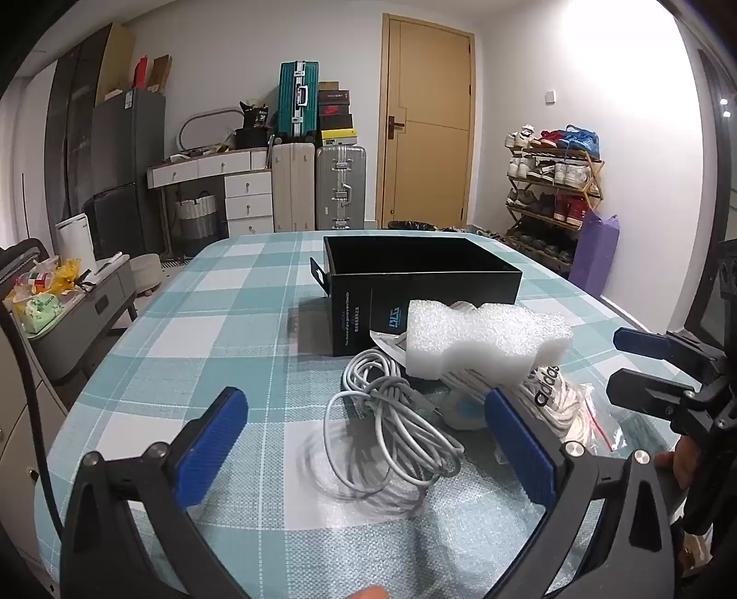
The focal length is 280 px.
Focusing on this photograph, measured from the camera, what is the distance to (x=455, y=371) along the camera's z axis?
0.131 metres

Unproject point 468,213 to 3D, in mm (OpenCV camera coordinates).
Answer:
(1010, -928, 2585)

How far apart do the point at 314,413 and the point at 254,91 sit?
97.51 inches

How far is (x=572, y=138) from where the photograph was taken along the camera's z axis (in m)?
1.036

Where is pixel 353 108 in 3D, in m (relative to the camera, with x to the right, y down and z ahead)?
(-0.110, -1.647, 1.940)

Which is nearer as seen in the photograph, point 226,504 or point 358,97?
point 226,504

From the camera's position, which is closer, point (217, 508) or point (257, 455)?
point (217, 508)

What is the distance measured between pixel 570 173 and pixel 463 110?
150.7cm

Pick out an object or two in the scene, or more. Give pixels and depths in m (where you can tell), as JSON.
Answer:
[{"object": "white foam block", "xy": [488, 338], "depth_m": 0.125}, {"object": "coiled grey cable", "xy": [391, 433]}]

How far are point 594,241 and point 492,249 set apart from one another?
978 mm

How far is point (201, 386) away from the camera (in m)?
0.187

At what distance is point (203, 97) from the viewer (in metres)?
1.554

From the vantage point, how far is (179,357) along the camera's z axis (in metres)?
0.213

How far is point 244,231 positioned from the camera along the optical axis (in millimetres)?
1840

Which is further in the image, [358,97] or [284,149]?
[358,97]

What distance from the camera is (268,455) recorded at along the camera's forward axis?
0.474 ft

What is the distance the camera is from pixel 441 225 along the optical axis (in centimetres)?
262.4

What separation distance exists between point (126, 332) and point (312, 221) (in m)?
1.795
